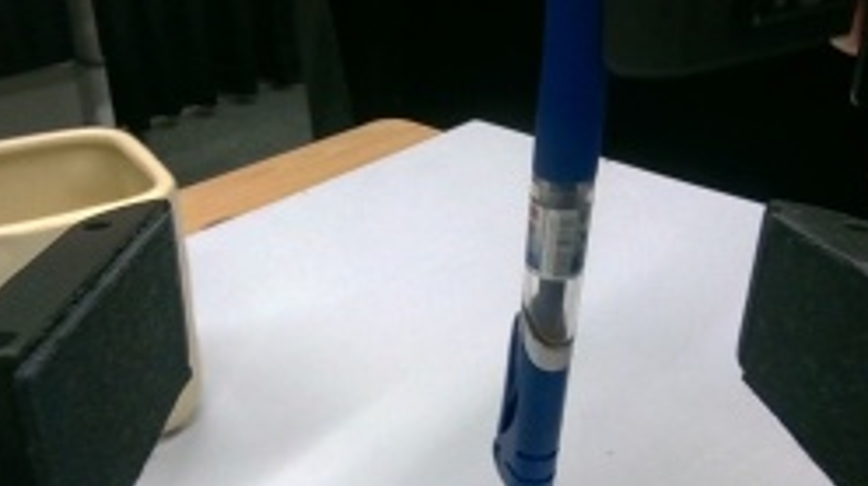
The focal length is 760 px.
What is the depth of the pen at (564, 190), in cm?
13.6
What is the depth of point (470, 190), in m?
0.527
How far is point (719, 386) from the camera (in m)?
0.343
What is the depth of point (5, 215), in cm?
30.3
